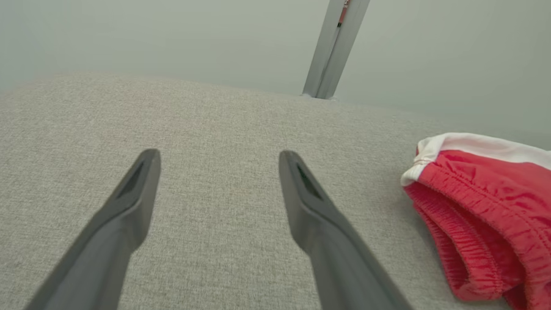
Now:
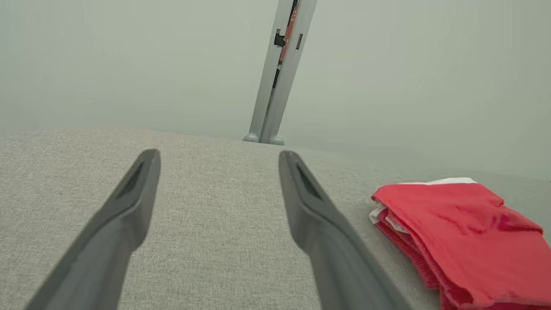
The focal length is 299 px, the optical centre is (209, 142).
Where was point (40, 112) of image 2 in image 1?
[88, 68]
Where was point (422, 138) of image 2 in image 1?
[500, 102]
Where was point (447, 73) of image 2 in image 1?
[539, 26]
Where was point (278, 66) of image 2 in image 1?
[342, 14]
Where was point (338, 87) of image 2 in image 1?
[408, 41]
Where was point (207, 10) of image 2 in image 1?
out of view
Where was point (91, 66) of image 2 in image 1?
[139, 20]
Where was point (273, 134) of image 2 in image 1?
[329, 94]
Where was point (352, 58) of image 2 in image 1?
[429, 7]
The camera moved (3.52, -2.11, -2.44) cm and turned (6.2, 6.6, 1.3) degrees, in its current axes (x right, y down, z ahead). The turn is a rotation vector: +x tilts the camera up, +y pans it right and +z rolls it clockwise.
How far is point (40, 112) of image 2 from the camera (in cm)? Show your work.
In image 1: (88, 68)
Lens distortion: small
Without the rotation = (88, 68) rotated by (-6.2, -6.6, -1.3) degrees = (47, 102)
Shift in y = 102 - 112 = -10 px
Pixels from centre = 102 - 142 = -40 px
Depth = (focal length * move down - pixels from centre * move ahead) / shift = (299 * (-2.11) - (-40) * (-2.44)) / (-10) = (-630.89 - 97.6) / (-10) = -728.49 / (-10) = 72.8 cm
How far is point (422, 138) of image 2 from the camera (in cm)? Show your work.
In image 1: (500, 102)
Lens distortion: too large to triangulate
Depth by eye ~ 79.8 cm
